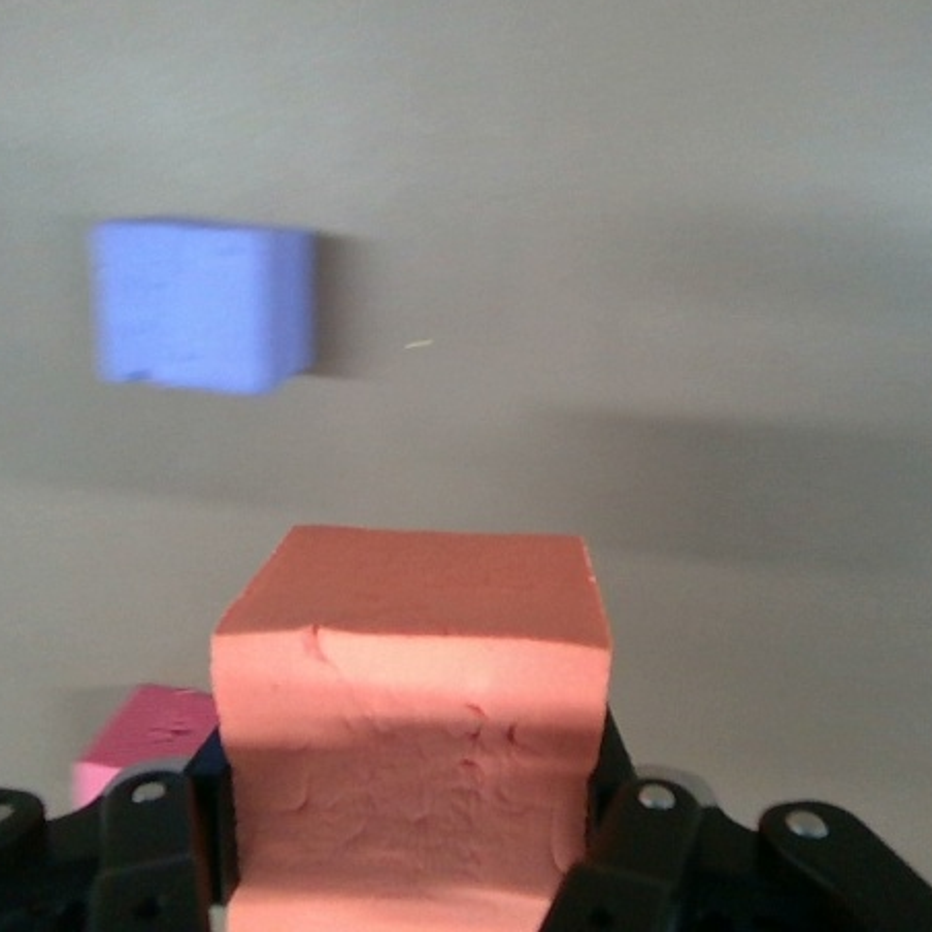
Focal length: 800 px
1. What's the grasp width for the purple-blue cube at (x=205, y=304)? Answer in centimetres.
It's about 5.9 centimetres across.
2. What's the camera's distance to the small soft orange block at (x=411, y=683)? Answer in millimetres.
Approximately 119 millimetres.
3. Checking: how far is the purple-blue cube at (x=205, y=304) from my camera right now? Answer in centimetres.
Approximately 28.5 centimetres.
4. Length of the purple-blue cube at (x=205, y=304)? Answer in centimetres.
I make the purple-blue cube at (x=205, y=304) about 8.4 centimetres.
